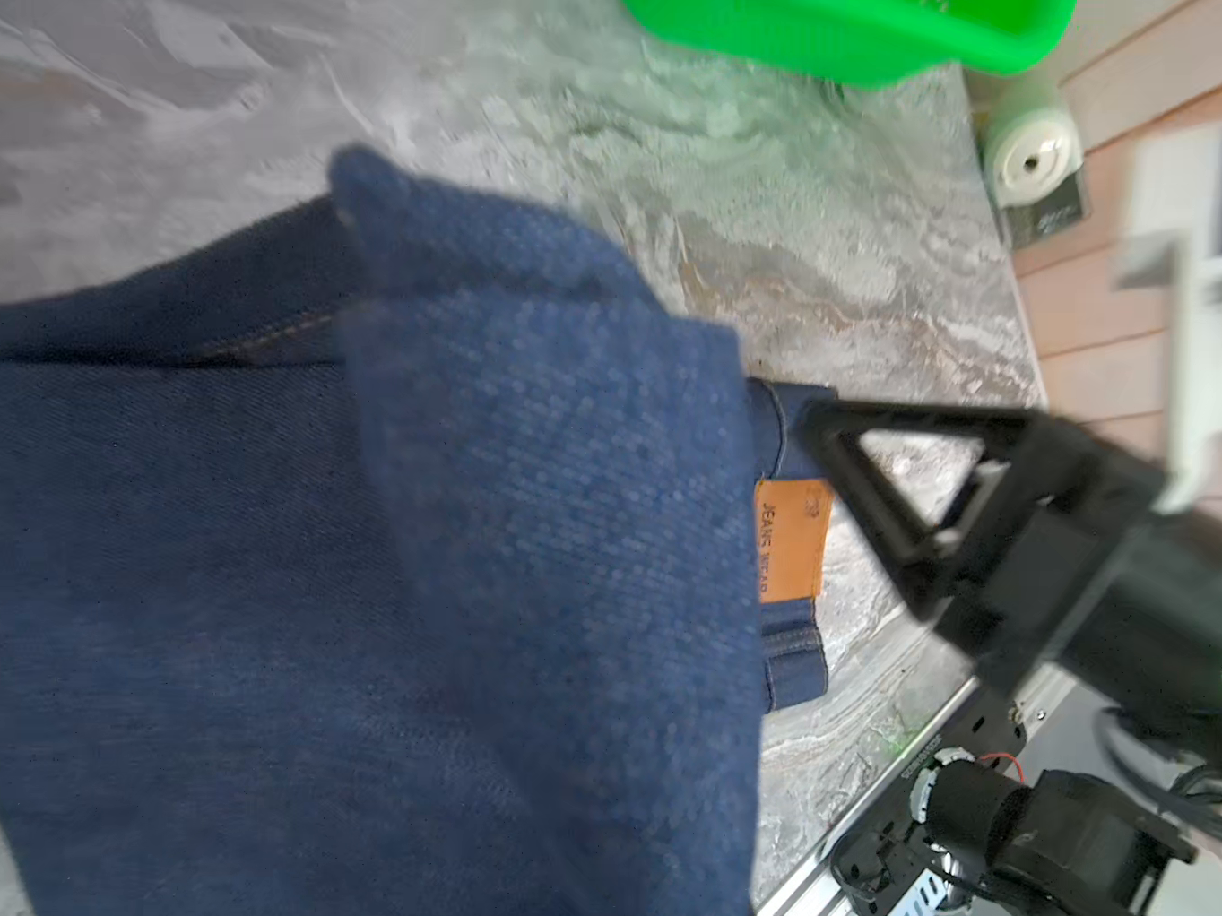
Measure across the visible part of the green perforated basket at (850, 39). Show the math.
True size ≈ 20.5 cm
Edge pixels: (675, 42), (1056, 42)
Apparent size = 1056 - 675 = 381 px
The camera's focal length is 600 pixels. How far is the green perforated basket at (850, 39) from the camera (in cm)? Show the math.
Depth = focal length · true size / apparent size = 600 · 20.5 / 381 = 32.3 cm
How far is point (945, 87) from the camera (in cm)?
42.5
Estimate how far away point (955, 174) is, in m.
0.435
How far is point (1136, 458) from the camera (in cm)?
14.8
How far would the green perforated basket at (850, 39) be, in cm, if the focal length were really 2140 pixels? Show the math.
Depth = focal length · true size / apparent size = 2140 · 20.5 / 381 = 115.1 cm
